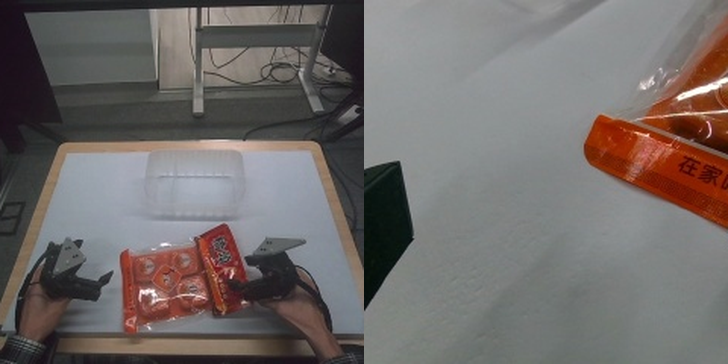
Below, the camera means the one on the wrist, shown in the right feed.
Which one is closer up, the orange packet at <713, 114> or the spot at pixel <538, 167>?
the orange packet at <713, 114>
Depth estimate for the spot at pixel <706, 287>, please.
122 mm
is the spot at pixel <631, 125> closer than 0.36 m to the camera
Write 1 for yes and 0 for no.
1
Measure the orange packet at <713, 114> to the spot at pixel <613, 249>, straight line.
73 mm
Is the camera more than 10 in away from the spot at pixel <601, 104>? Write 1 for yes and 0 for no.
0
